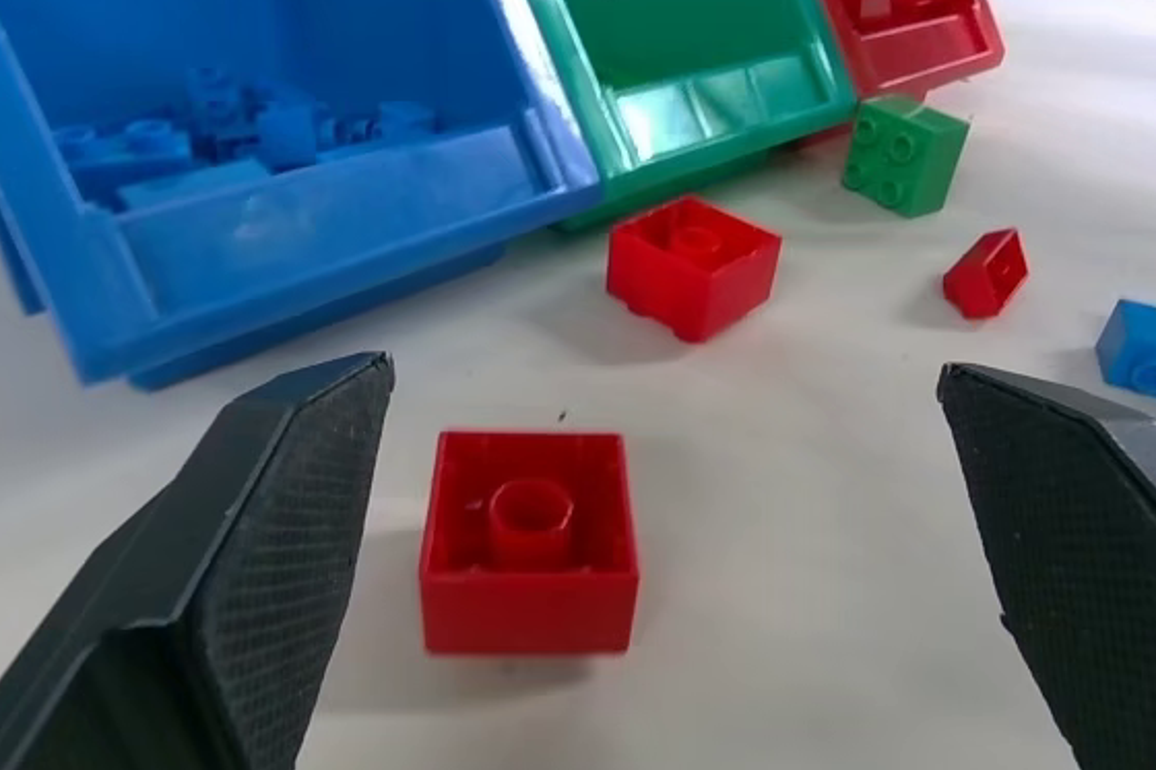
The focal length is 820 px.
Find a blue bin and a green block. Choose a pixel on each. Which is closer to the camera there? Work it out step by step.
Blue bin: pixel (372, 209), depth ≈ 17.9 cm
Green block: pixel (905, 151), depth ≈ 27.7 cm
Compare the depths: 17.9 < 27.7
Closer: blue bin
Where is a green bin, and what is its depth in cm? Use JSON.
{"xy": [711, 85], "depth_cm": 25.0}
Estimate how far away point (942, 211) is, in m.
0.289
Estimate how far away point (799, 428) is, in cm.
18.4
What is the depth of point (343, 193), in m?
0.177
